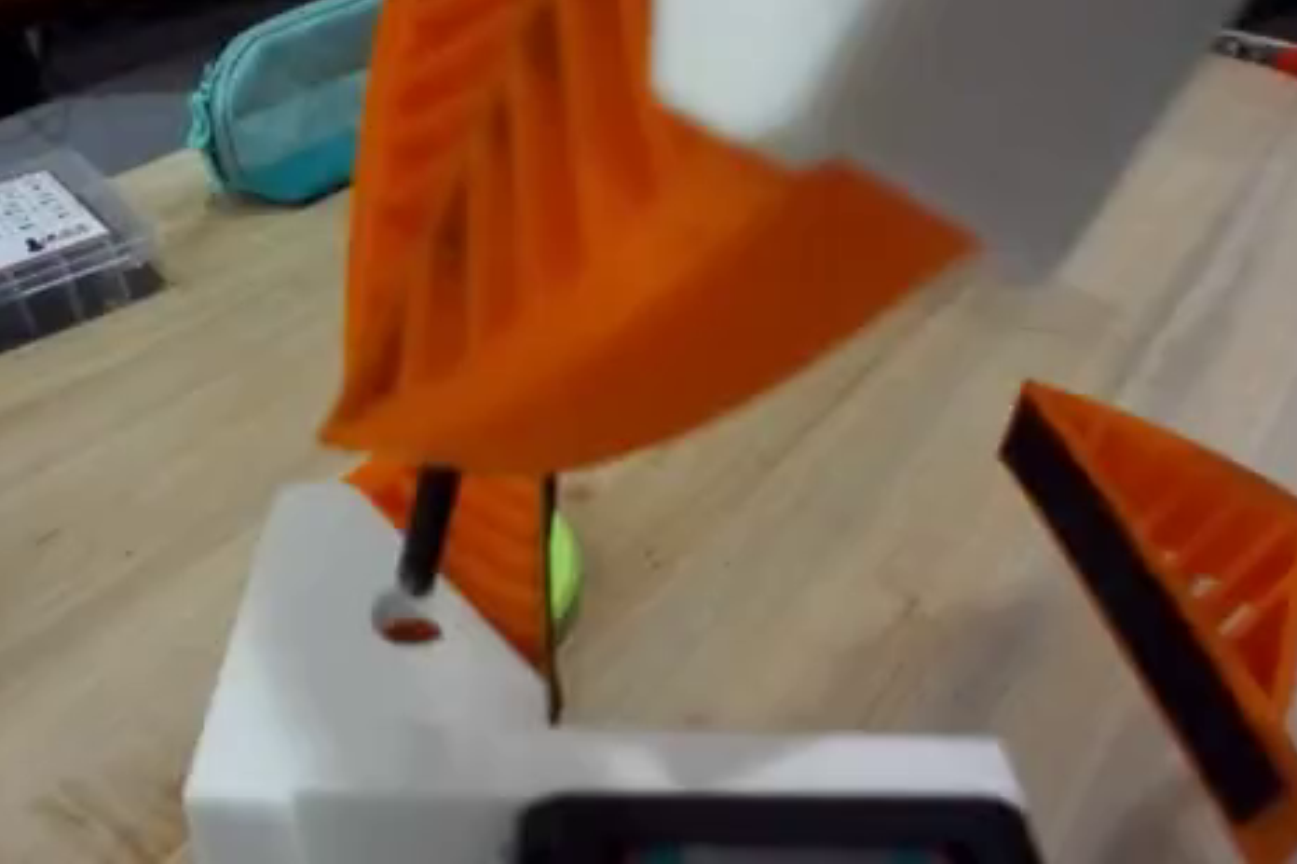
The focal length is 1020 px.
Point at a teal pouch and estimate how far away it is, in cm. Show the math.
Position in the image: (280, 90)
Edge pixels: (259, 198), (293, 8)
Size in pixels = √((293 - 259)² + (198 - 8)²) = 193 px
Real size ≈ 11.1 cm
Depth = focal length × real size / size in pixels = 1020 × 11.1 / 193 = 58.7 cm
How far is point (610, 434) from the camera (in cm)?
9.7
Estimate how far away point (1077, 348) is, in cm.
49.0
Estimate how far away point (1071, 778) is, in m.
0.32
